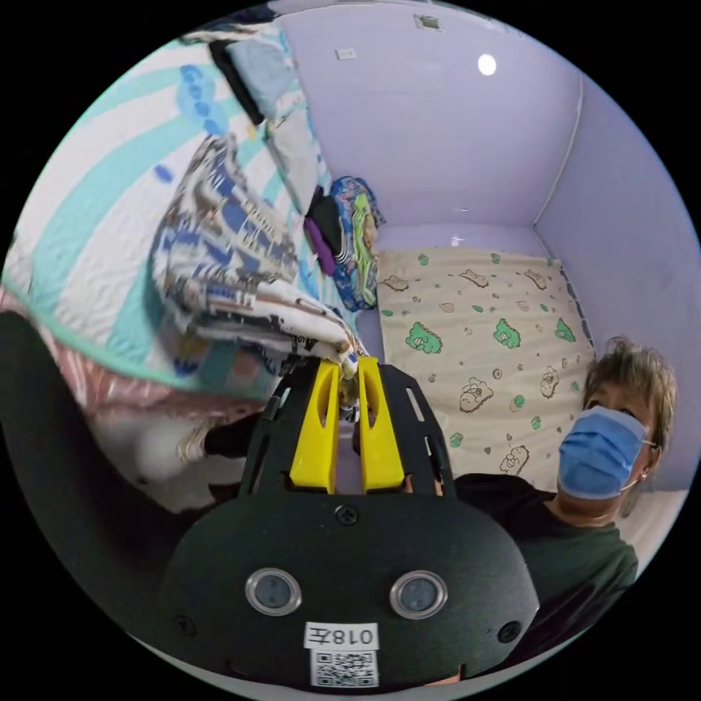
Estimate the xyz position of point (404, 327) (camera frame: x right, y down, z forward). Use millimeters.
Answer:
(375, -217, 1447)

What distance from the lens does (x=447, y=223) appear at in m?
1.756

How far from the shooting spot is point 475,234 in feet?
5.430

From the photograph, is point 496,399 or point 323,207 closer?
point 323,207

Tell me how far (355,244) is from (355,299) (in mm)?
416

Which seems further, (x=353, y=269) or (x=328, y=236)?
(x=353, y=269)

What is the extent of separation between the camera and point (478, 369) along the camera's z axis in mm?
1318

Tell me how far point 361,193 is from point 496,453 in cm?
220.1

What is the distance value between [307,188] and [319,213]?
167mm

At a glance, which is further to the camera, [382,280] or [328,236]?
[382,280]

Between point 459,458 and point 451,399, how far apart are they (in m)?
0.435

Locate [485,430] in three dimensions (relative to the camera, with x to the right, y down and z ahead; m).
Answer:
(0.949, 0.517, 1.239)

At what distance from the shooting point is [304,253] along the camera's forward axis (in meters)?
0.780

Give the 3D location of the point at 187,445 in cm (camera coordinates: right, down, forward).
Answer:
(-70.4, 37.3, 66.5)

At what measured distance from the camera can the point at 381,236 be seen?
1762 mm

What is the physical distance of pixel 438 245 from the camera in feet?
5.449

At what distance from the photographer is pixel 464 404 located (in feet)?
4.253

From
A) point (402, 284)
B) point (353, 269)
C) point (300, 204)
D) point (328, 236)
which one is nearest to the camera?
point (300, 204)

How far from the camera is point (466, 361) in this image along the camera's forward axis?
1347 millimetres

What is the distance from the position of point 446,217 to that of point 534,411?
6.436 feet

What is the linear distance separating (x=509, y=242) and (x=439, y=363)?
5.257 feet

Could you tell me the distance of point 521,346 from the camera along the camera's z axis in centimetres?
128.6

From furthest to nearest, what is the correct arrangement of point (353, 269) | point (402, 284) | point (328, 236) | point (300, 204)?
point (402, 284) → point (353, 269) → point (328, 236) → point (300, 204)
